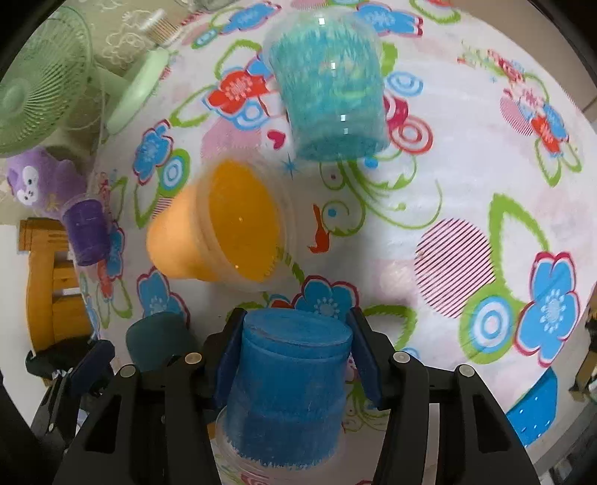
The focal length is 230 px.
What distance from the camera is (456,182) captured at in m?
0.114

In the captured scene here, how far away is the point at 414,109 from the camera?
121 mm

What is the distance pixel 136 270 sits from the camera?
0.211 meters

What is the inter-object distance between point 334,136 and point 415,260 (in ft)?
0.279

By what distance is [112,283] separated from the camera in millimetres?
236

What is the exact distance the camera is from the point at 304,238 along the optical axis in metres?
0.148

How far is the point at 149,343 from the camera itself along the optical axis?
0.463 feet

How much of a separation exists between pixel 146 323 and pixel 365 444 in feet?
0.652

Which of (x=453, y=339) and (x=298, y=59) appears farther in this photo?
(x=453, y=339)

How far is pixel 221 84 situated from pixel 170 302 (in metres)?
0.222

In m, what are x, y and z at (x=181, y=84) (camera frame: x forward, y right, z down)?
(0.198, -0.142, -0.210)

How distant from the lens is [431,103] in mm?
116

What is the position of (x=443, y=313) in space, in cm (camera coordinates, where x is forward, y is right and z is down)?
(11.8, 9.1, 3.6)

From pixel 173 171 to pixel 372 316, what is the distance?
21.3 cm

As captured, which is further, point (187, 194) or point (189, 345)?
point (189, 345)

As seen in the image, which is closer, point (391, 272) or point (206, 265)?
point (206, 265)

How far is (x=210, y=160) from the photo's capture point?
0.573 ft
